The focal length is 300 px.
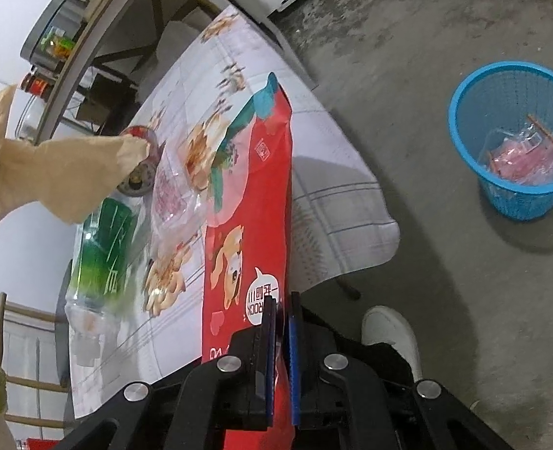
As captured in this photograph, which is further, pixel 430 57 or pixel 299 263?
pixel 430 57

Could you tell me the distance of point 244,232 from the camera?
6.13 inches

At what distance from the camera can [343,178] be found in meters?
0.197

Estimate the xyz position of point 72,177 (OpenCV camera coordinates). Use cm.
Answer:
(-21.7, -5.2, 26.4)

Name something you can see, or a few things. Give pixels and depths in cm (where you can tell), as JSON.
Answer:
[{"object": "blue mesh basket", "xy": [521, 144]}, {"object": "green-labelled plastic bottle", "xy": [106, 241], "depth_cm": 33.7}, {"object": "small round tin", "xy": [144, 167]}, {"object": "large red snack bag", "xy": [253, 212], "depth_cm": 15.1}]

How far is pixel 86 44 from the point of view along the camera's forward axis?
63.4 centimetres

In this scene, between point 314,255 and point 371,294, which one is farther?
point 371,294

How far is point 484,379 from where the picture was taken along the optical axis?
0.401m

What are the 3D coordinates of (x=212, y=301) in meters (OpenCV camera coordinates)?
(-0.038, 0.045, 0.172)

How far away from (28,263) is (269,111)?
191.4cm

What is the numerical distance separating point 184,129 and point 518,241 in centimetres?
60.8

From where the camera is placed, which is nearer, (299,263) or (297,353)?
(297,353)

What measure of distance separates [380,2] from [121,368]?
1.358m

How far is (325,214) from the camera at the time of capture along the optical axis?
7.12 inches

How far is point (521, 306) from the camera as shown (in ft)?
1.315

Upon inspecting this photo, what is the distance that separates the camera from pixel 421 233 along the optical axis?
23.21 inches

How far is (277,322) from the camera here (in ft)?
0.373

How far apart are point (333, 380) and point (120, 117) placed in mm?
1410
